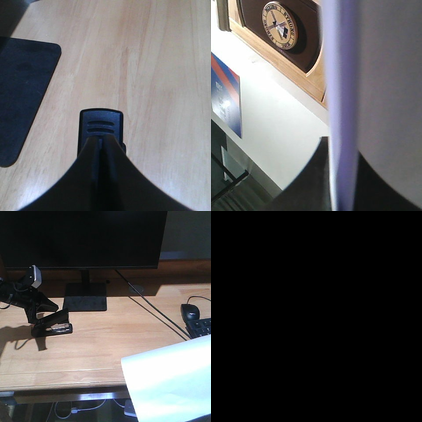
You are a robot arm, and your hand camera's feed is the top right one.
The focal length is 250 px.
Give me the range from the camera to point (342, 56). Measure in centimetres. roughly 7.5 cm
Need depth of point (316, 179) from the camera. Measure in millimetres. roughly 81 mm
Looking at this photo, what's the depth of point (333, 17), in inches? roughly 2.8 in
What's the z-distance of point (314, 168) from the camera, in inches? roughly 3.4 in
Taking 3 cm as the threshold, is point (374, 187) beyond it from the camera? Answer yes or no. yes
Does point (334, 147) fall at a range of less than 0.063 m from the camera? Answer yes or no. no
